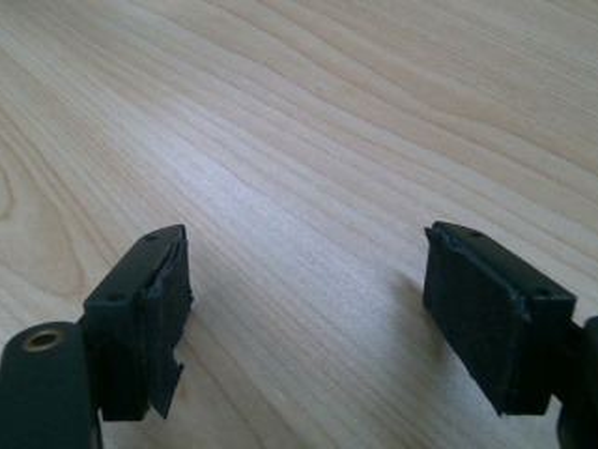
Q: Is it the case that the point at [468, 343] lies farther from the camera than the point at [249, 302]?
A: no
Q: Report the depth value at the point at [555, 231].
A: 12.2 cm or so.
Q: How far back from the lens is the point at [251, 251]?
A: 11.3 cm, roughly.
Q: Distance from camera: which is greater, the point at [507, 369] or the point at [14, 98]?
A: The point at [14, 98] sits farther back.
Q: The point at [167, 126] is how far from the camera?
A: Approximately 13.4 cm.
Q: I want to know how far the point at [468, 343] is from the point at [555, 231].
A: My estimate is 6.6 cm.
